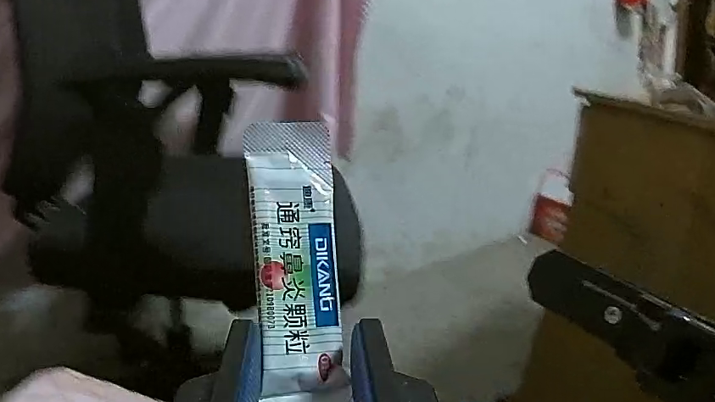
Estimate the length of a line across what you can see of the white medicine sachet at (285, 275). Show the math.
Physical size ≈ 2.2 cm
Endpoints: (257, 277), (338, 272)
Apparent size = √((338 - 257)² + (277 - 272)²) = 81 px
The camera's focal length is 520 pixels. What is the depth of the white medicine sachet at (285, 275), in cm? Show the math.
Depth = focal length × physical size / apparent size = 520 × 2.2 / 81 = 14.1 cm
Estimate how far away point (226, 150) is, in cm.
113.6
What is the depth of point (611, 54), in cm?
231.4
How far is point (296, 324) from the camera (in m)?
0.132
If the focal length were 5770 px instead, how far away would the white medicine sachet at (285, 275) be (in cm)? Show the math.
Depth = focal length × physical size / apparent size = 5770 × 2.2 / 81 = 156.7 cm
